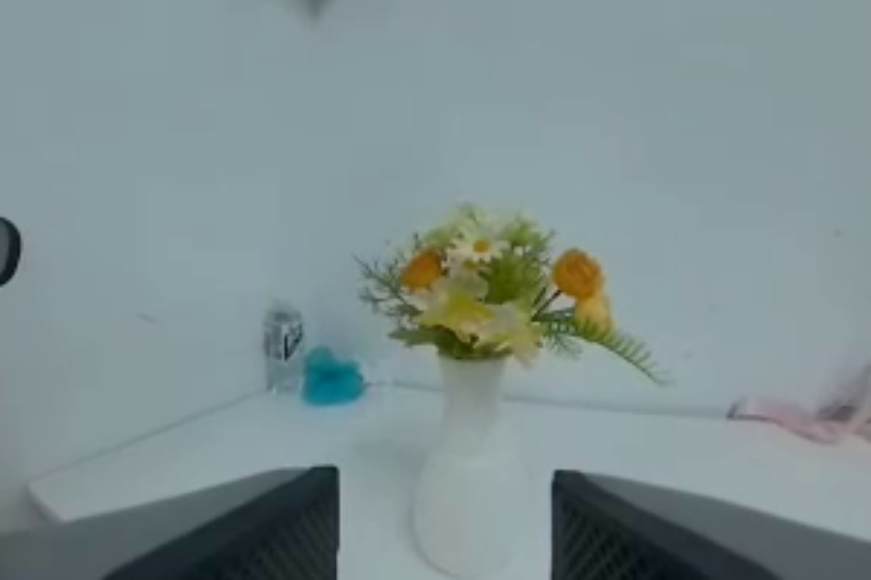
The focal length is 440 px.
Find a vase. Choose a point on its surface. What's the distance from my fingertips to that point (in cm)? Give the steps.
Where the fingertips would meet: pixel (422, 474), depth ≈ 10.7 cm
Vase: pixel (468, 532), depth ≈ 32.8 cm
Forward = object depth − fingertip depth = 32.8 − 10.7 = 22.1 cm
Right of the fingertips ≈ 2.3 cm
Down from the fingertips ≈ 16.3 cm
Straight-line distance = √(forward² + right² + down²) = √(22.1² + 2.3² + 16.3²) = 27.6 cm
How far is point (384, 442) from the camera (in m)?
0.603
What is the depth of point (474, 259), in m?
0.284
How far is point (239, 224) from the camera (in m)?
0.731
